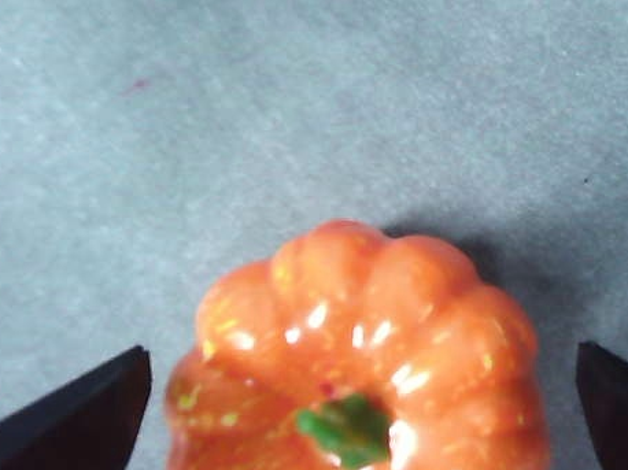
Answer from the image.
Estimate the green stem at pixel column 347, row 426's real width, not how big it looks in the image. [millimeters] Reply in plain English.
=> The estimated width of the green stem at pixel column 347, row 426 is 13 millimeters.
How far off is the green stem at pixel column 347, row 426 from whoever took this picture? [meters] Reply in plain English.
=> The green stem at pixel column 347, row 426 lies at roughly 0.11 meters from the camera.
